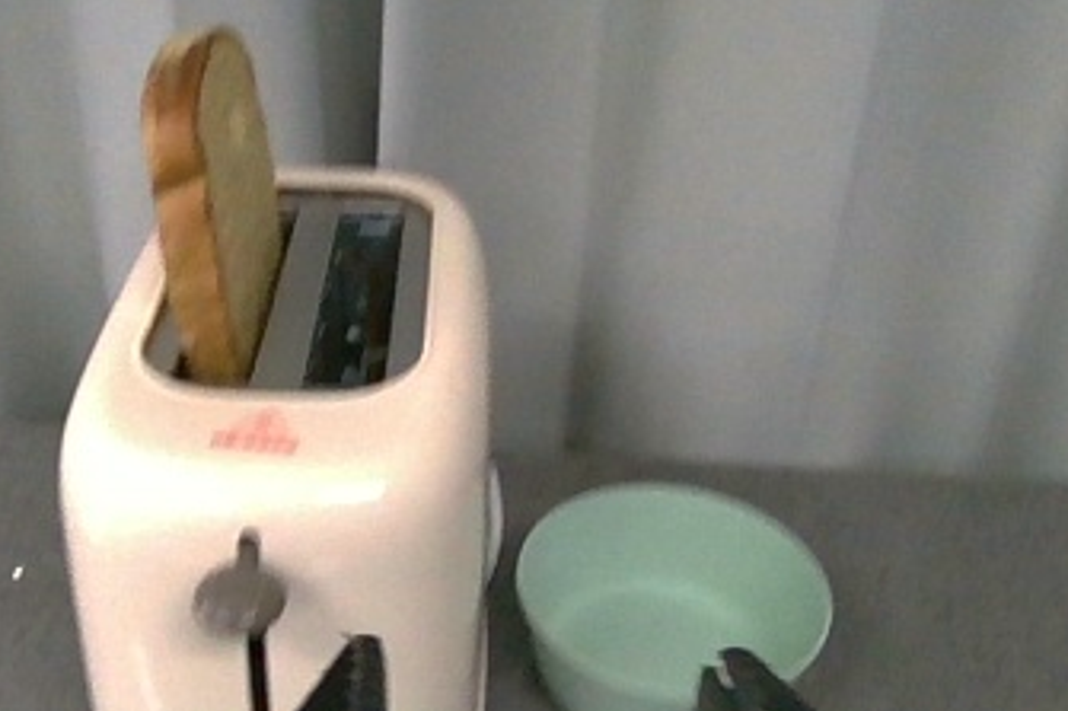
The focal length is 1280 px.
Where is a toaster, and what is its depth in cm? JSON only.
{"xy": [269, 521], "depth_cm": 34.4}
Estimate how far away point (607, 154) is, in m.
0.566
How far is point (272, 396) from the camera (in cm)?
37.9
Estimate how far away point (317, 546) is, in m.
0.346
